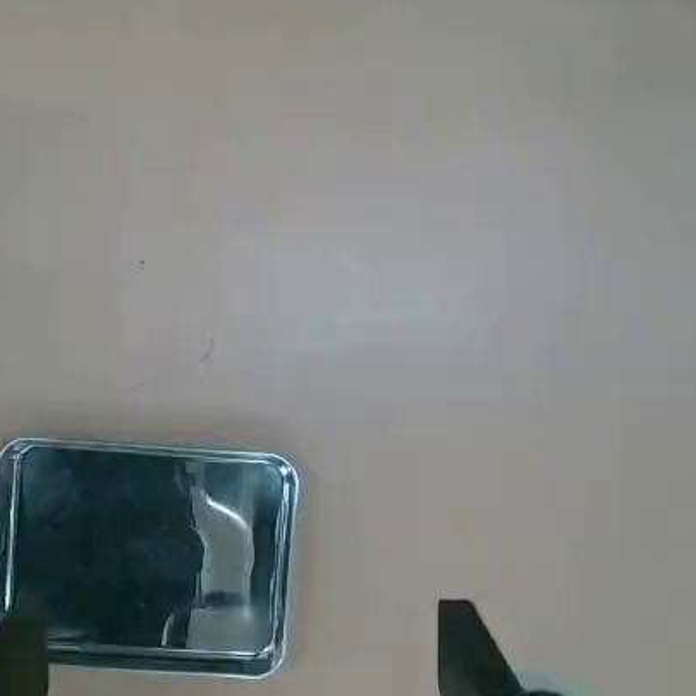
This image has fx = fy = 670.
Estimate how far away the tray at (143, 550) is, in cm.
60.4
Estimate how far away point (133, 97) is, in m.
0.585
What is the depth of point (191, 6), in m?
0.584
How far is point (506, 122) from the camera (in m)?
0.599
